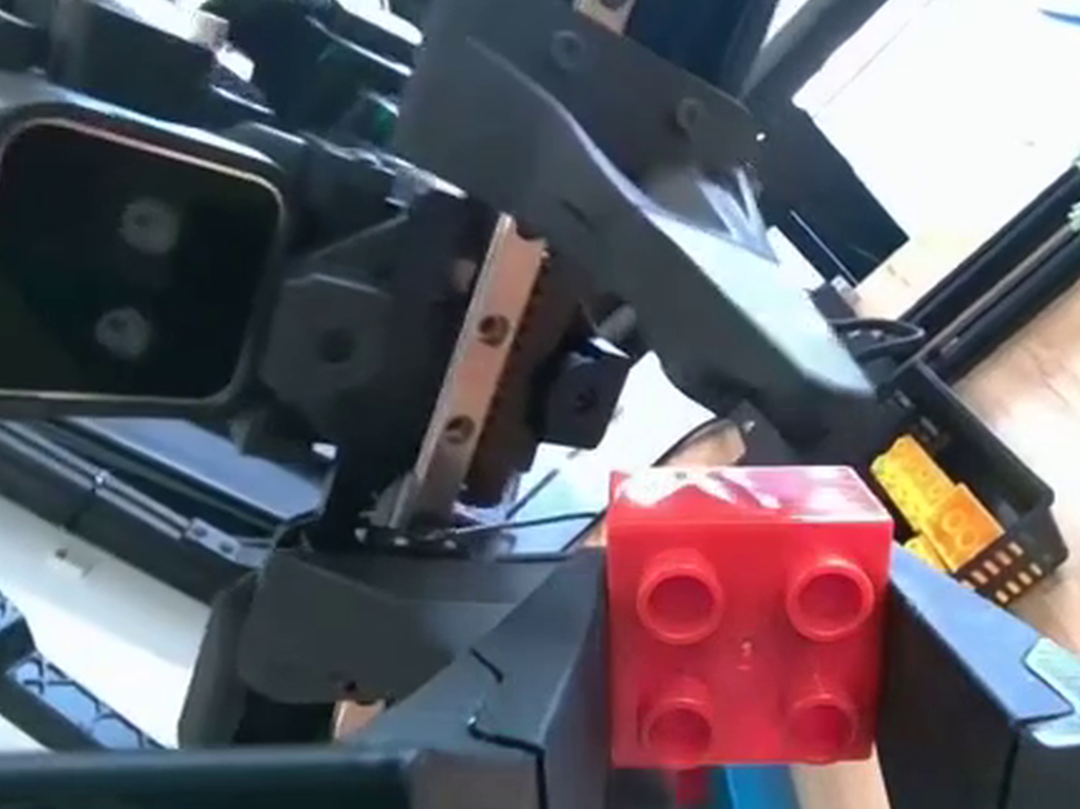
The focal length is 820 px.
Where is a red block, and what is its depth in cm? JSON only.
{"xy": [750, 547], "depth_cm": 9.0}
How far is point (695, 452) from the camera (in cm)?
70.7
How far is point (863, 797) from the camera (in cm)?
39.6
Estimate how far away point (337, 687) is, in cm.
13.7
